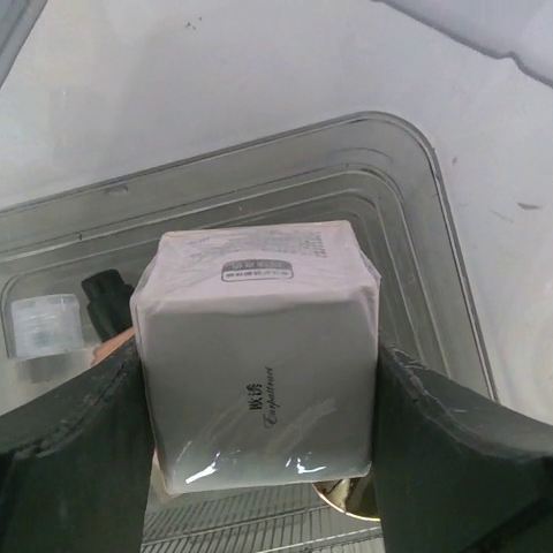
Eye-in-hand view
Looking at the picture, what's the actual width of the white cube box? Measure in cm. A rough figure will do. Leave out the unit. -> 6
